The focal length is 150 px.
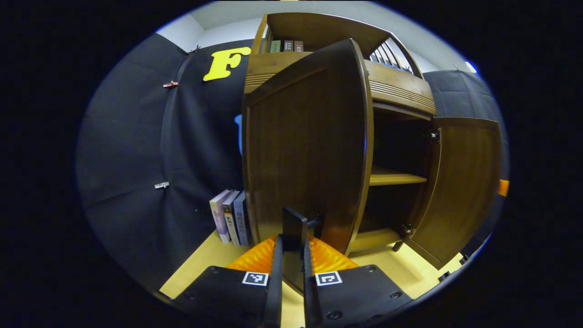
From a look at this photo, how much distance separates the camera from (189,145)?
2.347 ft

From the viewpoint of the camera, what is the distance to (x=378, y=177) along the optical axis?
37.0cm

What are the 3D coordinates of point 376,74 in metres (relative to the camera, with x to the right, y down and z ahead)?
(0.227, -0.278, 0.259)

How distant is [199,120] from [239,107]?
0.263 m

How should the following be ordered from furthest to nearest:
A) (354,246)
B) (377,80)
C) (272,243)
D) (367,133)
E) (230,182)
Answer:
(230,182), (354,246), (377,80), (272,243), (367,133)

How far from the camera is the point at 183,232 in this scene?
2.406 feet

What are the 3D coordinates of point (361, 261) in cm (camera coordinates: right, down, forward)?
(26.9, 41.0, 39.5)

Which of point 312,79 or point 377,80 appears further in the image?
point 377,80

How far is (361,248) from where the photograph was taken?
15.19 inches

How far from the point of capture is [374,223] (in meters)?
0.532

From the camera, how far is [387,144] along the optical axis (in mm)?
565

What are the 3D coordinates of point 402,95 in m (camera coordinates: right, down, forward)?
(0.301, -0.219, 0.259)

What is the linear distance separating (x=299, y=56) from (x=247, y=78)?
150 millimetres

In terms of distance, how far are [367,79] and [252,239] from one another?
70.7 centimetres

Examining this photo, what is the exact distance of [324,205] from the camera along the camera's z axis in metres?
0.138

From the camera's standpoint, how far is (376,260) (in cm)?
38.1

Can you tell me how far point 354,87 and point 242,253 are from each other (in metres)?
0.675

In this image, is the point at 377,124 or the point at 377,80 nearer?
the point at 377,80

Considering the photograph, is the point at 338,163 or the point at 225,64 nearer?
the point at 338,163

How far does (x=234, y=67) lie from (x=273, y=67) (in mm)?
634

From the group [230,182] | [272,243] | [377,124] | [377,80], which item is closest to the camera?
[272,243]

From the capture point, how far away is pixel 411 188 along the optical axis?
0.386 m

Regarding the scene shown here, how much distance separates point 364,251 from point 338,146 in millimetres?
596
